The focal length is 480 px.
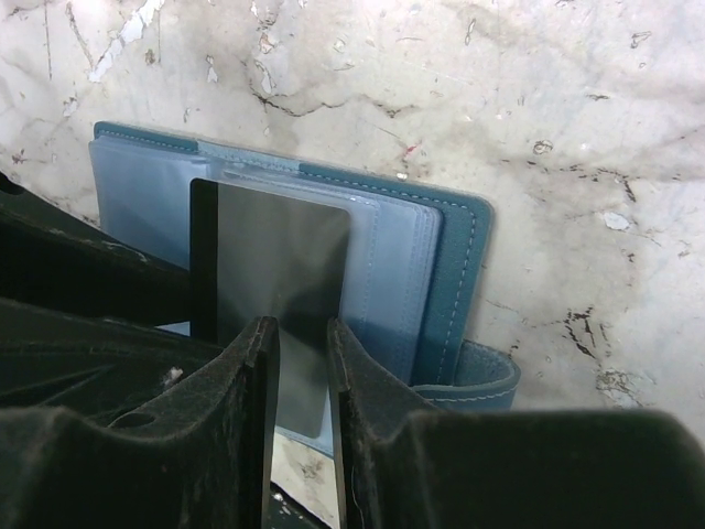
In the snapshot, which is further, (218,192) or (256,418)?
(218,192)

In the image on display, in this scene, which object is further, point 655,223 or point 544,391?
point 544,391

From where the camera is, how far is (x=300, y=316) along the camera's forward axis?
152mm

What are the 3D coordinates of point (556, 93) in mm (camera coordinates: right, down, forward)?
(46, -38, 110)

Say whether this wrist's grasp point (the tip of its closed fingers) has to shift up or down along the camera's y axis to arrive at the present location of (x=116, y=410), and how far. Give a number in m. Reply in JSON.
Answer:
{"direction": "down", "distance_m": 0.024}

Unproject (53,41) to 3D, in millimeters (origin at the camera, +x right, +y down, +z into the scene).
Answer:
(-125, -94, 191)

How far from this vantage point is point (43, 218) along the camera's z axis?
141 millimetres

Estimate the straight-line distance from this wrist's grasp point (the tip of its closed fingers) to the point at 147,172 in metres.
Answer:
0.079

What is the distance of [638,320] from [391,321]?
6.0cm

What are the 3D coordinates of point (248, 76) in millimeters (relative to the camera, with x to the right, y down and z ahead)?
(-33, -59, 149)

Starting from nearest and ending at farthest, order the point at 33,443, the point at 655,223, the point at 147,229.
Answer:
1. the point at 33,443
2. the point at 655,223
3. the point at 147,229

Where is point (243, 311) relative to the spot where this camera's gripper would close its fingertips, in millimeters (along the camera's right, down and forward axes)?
(-21, -4, 10)

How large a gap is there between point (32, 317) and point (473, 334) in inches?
4.62

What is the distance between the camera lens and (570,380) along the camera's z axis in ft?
0.416

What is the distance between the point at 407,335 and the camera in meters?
0.137

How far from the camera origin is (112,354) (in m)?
0.126

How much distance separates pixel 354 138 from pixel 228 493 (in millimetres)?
98

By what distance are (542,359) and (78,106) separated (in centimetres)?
20.0

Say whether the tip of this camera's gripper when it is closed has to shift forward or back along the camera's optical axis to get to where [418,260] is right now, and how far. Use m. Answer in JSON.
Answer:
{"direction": "back", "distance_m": 0.018}

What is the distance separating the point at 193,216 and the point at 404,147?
72mm

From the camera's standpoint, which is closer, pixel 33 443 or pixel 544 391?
pixel 33 443

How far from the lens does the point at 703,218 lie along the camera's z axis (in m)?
0.104

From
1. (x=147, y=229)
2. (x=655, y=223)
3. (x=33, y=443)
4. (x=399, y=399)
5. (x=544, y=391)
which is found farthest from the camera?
(x=147, y=229)

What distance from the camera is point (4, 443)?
0.030 meters

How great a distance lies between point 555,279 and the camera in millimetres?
122

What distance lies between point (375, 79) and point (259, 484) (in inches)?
4.14

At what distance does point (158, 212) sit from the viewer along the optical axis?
0.554ft
